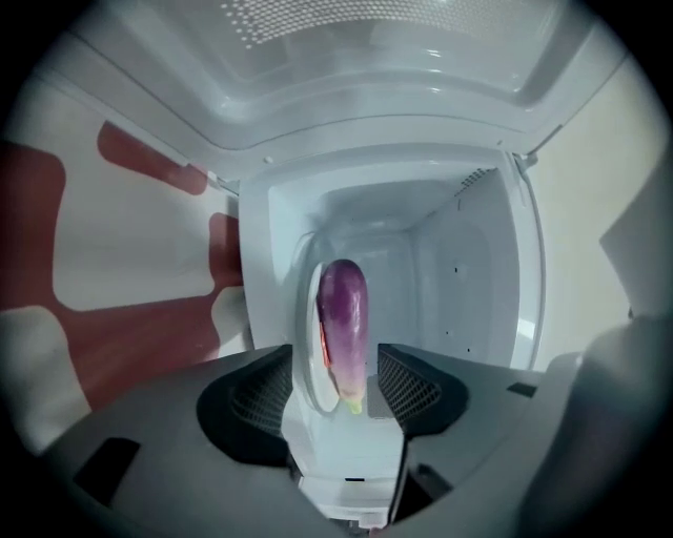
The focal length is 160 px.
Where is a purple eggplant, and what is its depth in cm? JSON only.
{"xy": [342, 292], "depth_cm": 13.1}
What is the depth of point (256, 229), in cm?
10.4
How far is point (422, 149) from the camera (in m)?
0.080
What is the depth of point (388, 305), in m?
0.335
